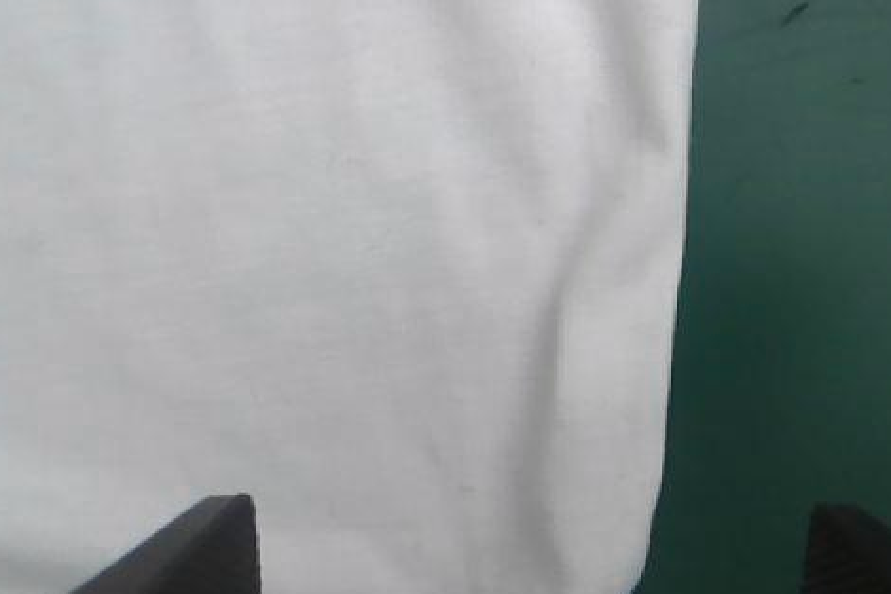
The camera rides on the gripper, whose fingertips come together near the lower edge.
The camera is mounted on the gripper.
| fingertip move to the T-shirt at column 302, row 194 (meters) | left 0.047, up 0.029, forward 0.088 |
